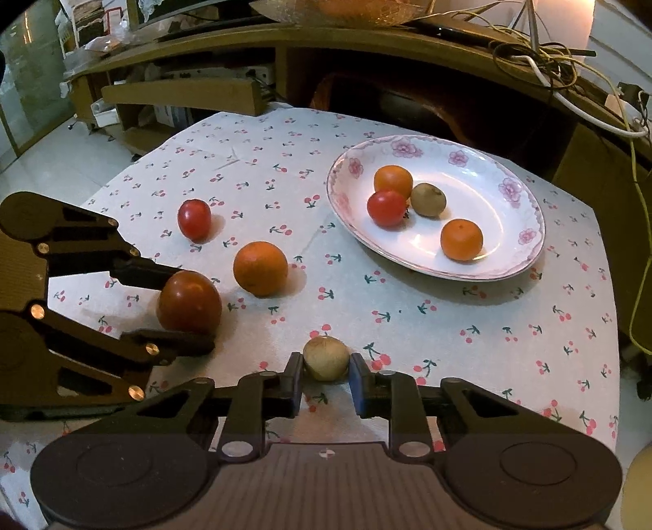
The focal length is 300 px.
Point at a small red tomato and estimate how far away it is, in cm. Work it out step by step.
Position in the image: (386, 206)
Opposite edges: (366, 208), (405, 208)
Apparent size = 405 − 366 = 39 px
Actual size ≈ 2.9 cm
Depth = focal length × actual size / apparent size = 300 × 2.9 / 39 = 22.3 cm
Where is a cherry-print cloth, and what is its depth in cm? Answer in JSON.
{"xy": [533, 337], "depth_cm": 17.2}
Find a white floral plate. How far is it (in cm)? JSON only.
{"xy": [481, 190], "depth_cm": 25.0}
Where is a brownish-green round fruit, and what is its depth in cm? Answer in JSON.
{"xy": [428, 199], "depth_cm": 22.1}
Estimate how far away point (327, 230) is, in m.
0.235
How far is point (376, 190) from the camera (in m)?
0.236
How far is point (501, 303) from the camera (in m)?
0.190
